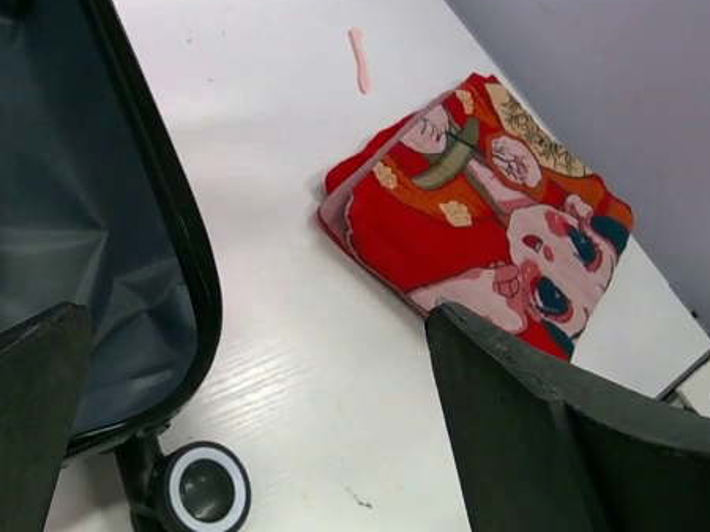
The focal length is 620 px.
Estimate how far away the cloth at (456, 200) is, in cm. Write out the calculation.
Physical size ~ 27.4 cm
Endpoints: (383, 130), (586, 324)
Apparent size = sqrt((586 - 383)**2 + (324 - 130)**2) = 281 px
Depth = focal length * physical size / apparent size = 620 * 27.4 / 281 = 60.5 cm
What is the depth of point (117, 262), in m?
0.389
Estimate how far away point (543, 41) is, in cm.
84.7
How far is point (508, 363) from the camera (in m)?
0.100
